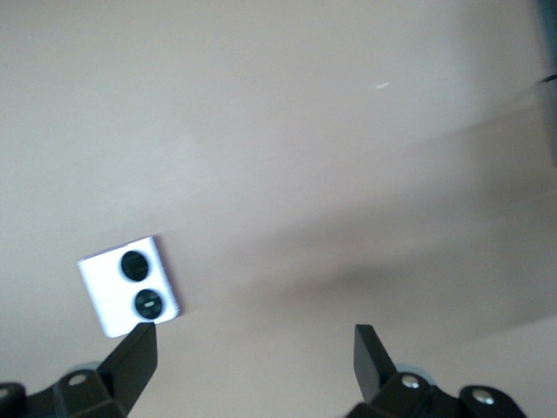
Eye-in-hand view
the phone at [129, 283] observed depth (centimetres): 34.2
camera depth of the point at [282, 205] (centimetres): 34.3
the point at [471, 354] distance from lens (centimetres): 35.3
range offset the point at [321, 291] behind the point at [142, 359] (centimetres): 21.3
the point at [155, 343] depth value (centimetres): 15.4
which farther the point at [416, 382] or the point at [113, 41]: point at [113, 41]
